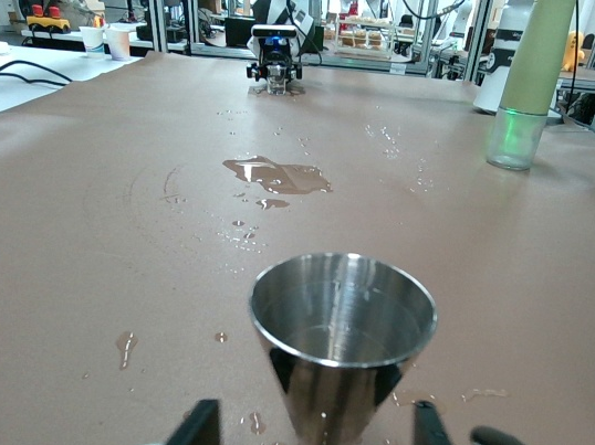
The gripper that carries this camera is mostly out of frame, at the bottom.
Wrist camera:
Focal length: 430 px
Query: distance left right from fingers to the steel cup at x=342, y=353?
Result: 10 mm to the right
